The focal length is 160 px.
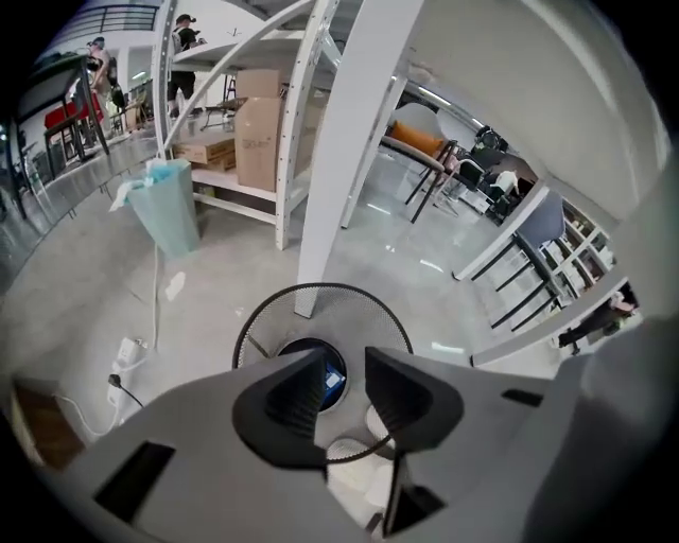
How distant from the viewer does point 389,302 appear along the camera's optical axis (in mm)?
607

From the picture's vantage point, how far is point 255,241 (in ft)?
1.96

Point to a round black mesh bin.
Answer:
(277, 317)

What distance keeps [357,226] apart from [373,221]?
158mm

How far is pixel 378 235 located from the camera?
2.846ft

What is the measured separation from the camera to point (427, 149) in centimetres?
93.1

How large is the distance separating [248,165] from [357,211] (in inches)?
26.52

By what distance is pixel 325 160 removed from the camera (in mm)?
161

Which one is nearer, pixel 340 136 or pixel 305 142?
pixel 340 136

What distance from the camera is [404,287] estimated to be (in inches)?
26.77

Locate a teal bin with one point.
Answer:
(171, 207)

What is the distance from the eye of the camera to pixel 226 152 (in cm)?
47.4

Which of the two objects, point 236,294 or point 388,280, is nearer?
point 236,294

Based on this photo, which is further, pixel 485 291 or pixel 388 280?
pixel 485 291

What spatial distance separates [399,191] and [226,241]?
163.3cm

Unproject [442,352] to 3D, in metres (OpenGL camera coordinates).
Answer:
(0.391, -0.324, -0.525)

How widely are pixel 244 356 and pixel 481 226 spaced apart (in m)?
3.09

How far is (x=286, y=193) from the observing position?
451 mm

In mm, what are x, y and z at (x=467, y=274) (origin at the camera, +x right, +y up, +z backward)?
(719, -26, -790)
